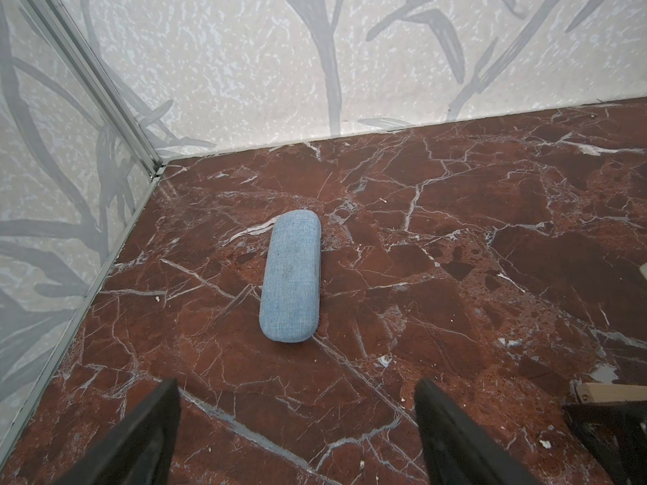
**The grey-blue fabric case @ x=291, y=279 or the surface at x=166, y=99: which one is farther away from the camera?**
the surface at x=166, y=99

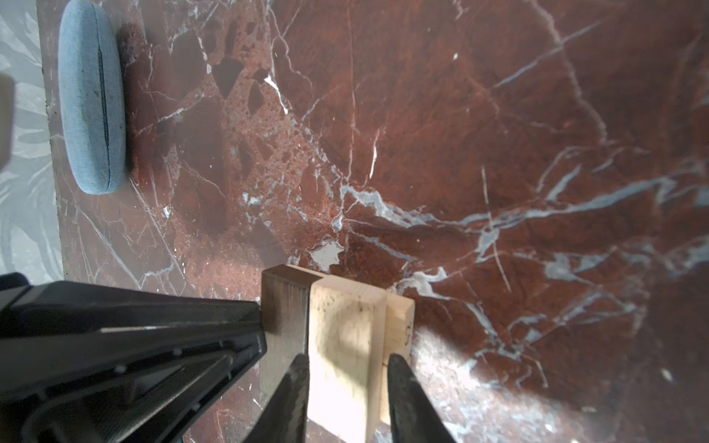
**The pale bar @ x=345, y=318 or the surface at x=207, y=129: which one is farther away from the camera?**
the surface at x=207, y=129

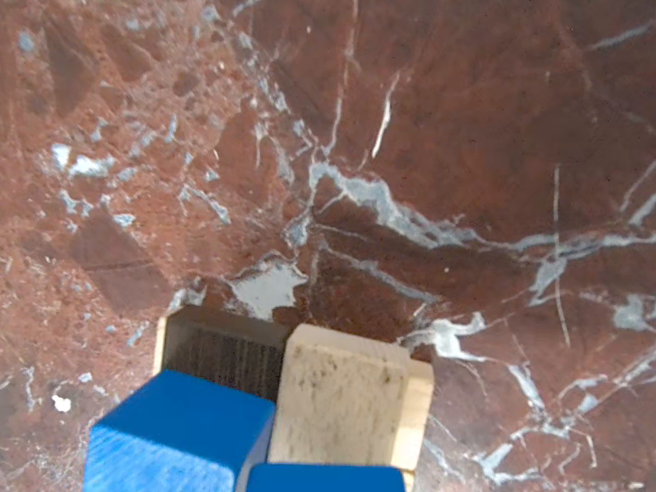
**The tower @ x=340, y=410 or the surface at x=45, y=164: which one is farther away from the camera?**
the surface at x=45, y=164

